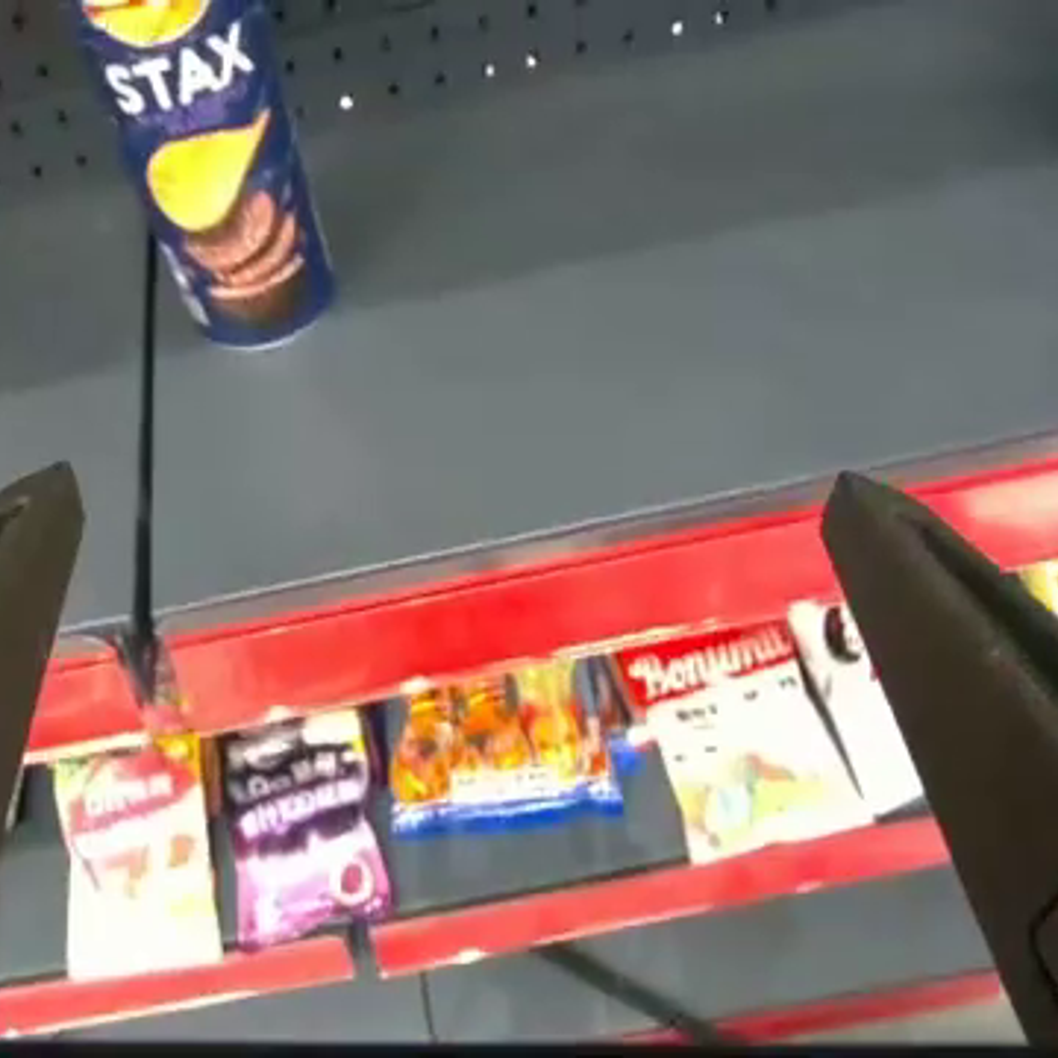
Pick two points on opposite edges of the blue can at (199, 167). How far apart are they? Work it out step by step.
Actual size ≈ 5.9 cm
Opposite edges: (138, 182), (295, 145)
Size in the image = sqrt((295 - 138)^2 + (182 - 145)^2) = 161 px
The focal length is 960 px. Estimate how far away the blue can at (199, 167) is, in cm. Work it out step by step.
Depth = focal length * actual size / size in the image = 960 * 5.9 / 161 = 35.2 cm
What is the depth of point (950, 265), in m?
0.37
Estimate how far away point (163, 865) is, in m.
0.69
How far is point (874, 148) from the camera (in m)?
0.42
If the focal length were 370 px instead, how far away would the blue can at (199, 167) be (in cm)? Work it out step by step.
Depth = focal length * actual size / size in the image = 370 * 5.9 / 161 = 13.6 cm
